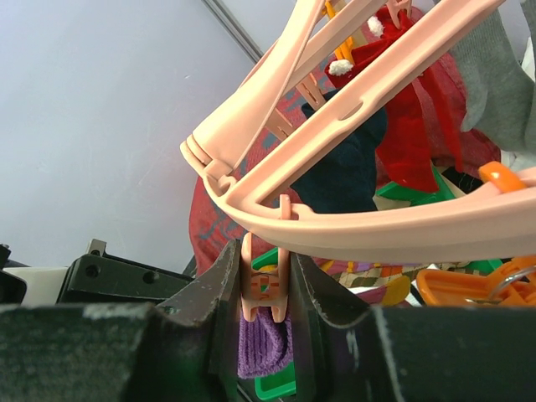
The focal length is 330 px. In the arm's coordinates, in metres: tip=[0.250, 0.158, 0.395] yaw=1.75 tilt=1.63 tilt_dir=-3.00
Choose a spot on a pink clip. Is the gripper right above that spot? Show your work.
Pink clip: at (266, 280)
Going straight down, the gripper lands at: (267, 247)
Offset right in the picture ≈ 0.006 m
Offset up in the picture ≈ -0.023 m
Picture right, in the arm's axes = (cos(yaw), sin(yaw)) = (cos(1.75), sin(1.75)) = (-0.178, 0.984)
Picture up, in the arm's axes = (-sin(yaw), cos(yaw)) = (-0.984, -0.178)
Move = offset right · picture right + offset up · picture up = 0.006 · (-0.178, 0.984) + (-0.023) · (-0.984, -0.178) = (0.022, 0.010) m
Target = tip + move = (0.250, 0.158) + (0.022, 0.010) = (0.272, 0.168) m
Length of the move = √(0.022² + 0.010²) = 0.024 m
Lined up (within 0.02 m)? 0.024 ≥ 0.02, so no
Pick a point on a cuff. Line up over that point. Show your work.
Cuff: at (264, 347)
Going straight down, the gripper lands at: (267, 247)
Offset right in the picture ≈ -0.026 m
Offset up in the picture ≈ -0.031 m
Picture right, in the arm's axes = (cos(yaw), sin(yaw)) = (cos(1.75), sin(1.75)) = (-0.178, 0.984)
Picture up, in the arm's axes = (-sin(yaw), cos(yaw)) = (-0.984, -0.178)
Move = offset right · picture right + offset up · picture up = -0.026 · (-0.178, 0.984) + (-0.031) · (-0.984, -0.178) = (0.035, -0.020) m
Target = tip + move = (0.250, 0.158) + (0.035, -0.020) = (0.285, 0.138) m
Length of the move = √(0.035² + (-0.020)²) = 0.040 m
Lined up to begin with (within 0.02 m)? 0.040 ≥ 0.02, so no
